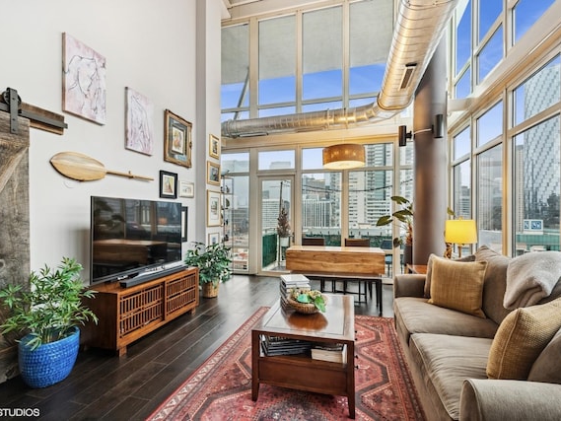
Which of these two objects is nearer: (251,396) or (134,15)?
(251,396)

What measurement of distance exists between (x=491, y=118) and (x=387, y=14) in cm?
316

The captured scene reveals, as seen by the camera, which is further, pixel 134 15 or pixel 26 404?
pixel 134 15

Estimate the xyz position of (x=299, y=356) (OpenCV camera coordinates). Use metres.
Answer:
(0.13, 0.99, 2.02)

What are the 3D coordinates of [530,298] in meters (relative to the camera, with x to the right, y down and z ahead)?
(1.56, 0.55, 1.88)

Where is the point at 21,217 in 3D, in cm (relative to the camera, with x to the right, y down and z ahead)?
(-205, 5, 230)

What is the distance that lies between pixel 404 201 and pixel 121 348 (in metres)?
4.41

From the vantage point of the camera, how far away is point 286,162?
20.2 ft

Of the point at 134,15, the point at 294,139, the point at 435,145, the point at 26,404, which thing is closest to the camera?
the point at 26,404

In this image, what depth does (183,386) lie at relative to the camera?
2.17m

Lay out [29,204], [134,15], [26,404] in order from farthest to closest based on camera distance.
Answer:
[134,15]
[29,204]
[26,404]

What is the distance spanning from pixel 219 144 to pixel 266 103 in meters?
1.70

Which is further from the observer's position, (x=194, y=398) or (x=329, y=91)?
(x=329, y=91)

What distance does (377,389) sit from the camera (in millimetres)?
2160

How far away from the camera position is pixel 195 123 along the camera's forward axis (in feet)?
15.8

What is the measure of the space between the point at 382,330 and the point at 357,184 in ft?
10.6

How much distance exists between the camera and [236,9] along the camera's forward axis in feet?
20.5

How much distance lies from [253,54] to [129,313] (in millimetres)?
5610

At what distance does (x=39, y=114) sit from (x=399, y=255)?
18.6ft

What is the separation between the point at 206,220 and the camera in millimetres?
4760

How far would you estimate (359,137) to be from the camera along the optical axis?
225 inches

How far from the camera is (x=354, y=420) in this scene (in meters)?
1.83

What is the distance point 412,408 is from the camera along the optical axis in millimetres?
1950
